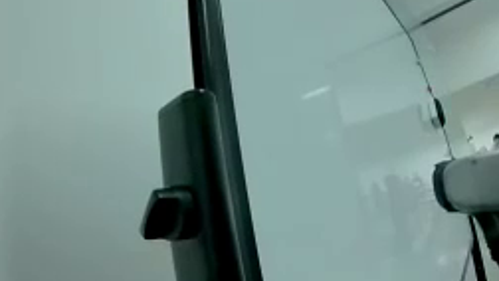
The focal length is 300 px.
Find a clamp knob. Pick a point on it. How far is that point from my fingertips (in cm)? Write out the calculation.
Where the fingertips would meet: at (313, 278), depth ≈ 11.0 cm
Clamp knob: at (173, 218), depth ≈ 11.5 cm
Forward = object depth - fingertip depth = 11.5 - 11.0 = 0.5 cm
Right of the fingertips ≈ -5.7 cm
Down from the fingertips ≈ -2.2 cm
Distance = sqrt(forward^2 + right^2 + down^2) = sqrt(0.5^2 + (-5.7)^2 + (-2.2)^2) = 6.1 cm
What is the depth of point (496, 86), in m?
2.66
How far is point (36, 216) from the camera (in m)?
0.40
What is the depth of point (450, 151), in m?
1.18
